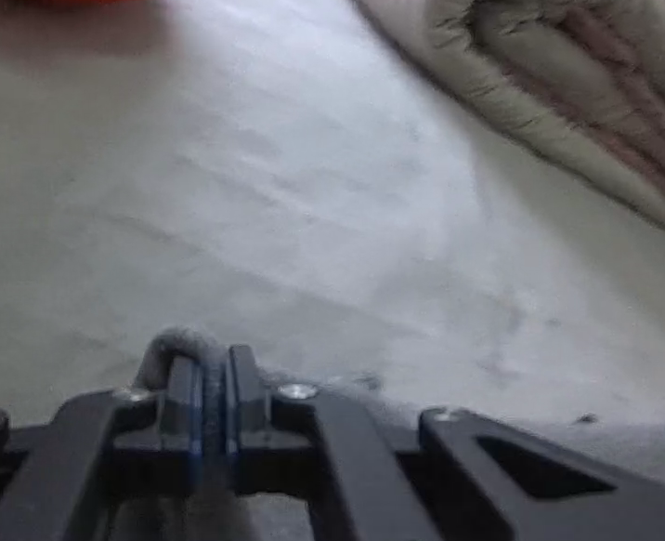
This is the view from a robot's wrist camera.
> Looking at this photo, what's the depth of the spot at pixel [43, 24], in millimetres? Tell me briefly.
From the viewpoint of this photo, the spot at pixel [43, 24] is 303 mm away.
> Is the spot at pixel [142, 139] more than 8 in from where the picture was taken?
yes
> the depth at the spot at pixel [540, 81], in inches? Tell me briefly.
From the viewpoint of this photo, the spot at pixel [540, 81] is 27.9 in away.
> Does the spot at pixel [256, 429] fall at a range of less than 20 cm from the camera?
yes
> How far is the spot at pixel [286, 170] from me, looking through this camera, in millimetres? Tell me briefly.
From the lens, the spot at pixel [286, 170] is about 336 mm away.
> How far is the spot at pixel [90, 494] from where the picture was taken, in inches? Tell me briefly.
The z-distance from the camera to the spot at pixel [90, 494] is 3.1 in.
